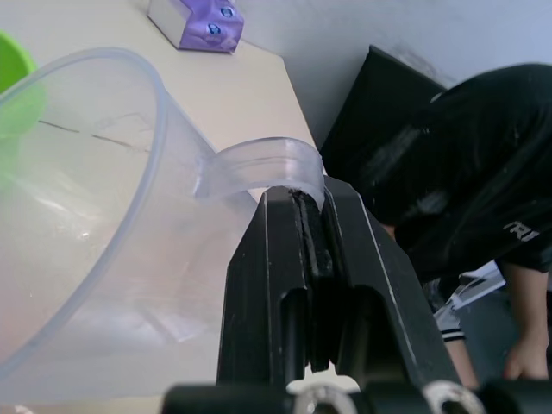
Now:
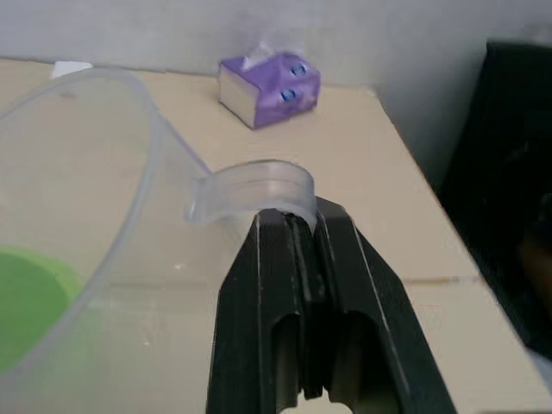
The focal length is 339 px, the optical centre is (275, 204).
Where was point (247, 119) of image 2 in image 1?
[174, 38]
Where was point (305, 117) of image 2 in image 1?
[225, 56]
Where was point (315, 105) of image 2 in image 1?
[234, 50]
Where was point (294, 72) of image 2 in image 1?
[222, 12]
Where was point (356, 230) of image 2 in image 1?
on the gripper
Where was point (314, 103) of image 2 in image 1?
[234, 47]
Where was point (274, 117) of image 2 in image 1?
[198, 44]
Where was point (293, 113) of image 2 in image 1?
[215, 48]
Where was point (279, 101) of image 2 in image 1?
[206, 31]
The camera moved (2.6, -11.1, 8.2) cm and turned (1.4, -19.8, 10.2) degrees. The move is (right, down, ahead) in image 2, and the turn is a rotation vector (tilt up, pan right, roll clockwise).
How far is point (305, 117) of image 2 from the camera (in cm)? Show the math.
Match in image 1: (225, 56)
Lens distortion: small
With the camera's turn undone = (225, 56) rotated by (-1.4, 19.8, -10.2) degrees = (318, 67)
Shift in y = 67 - 117 = -50 px
Pixels from centre = 67 - 204 = -137 px
Depth = (focal length · move down - pixels from centre · move ahead) / shift = (339 · (-11.1) - (-137) · 8.2) / (-50) = (-3762.9 - (-1123.4)) / (-50) = -2639.5 / (-50) = 52.8 cm
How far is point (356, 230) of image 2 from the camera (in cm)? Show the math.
Match in image 1: it moves with the camera, so can't triangulate
Depth by eye ≈ 7.1 cm
